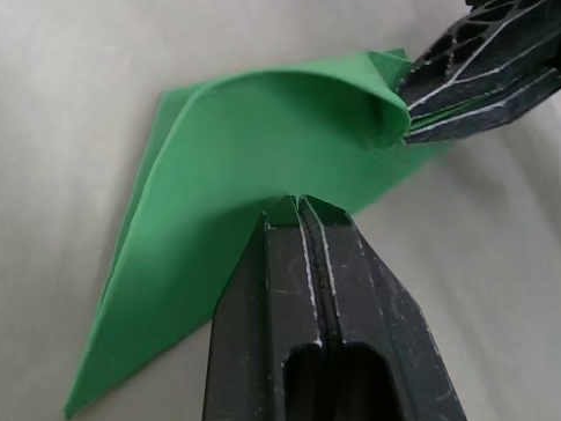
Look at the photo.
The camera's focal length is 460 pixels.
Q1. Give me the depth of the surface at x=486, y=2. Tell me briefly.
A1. I'd say 14.0 cm.

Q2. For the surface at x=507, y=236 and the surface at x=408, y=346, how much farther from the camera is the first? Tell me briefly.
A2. Approximately 10.3 cm.

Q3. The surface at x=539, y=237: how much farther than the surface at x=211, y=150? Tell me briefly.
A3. 8.4 cm.

